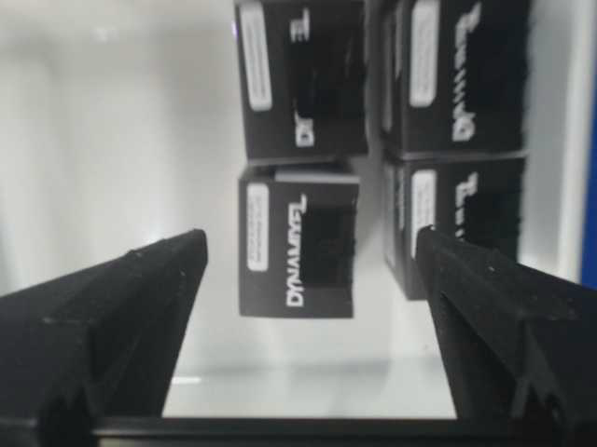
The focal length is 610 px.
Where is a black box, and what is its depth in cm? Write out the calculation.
Pixel: (301, 47)
Edge pixels: (241, 82), (365, 80)
Apparent span = sqrt((365 - 241)**2 + (82 - 80)**2) = 124 px
Physical span ~ 4.5 cm
Depth = focal length * physical span / apparent span = 610 * 4.5 / 124 = 22.1 cm
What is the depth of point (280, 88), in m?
0.220
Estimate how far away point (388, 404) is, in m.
0.317
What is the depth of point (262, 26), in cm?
21.7
